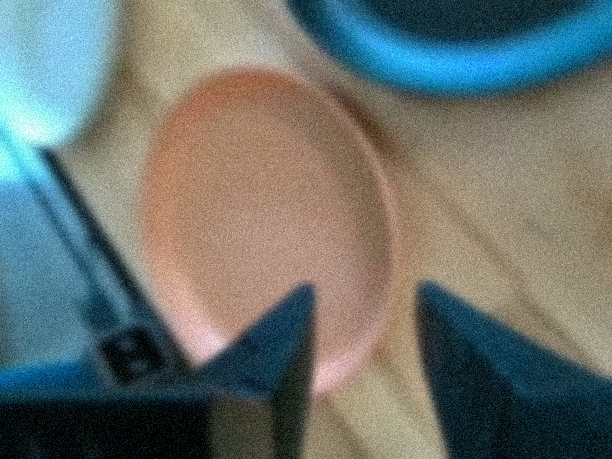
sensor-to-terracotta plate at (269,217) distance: 249 millimetres.
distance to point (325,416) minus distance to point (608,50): 122 millimetres.
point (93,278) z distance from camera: 361 millimetres.
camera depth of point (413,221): 198 millimetres.
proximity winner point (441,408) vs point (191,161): Point (441,408).
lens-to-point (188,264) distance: 299 millimetres.
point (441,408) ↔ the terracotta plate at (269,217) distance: 178 millimetres.
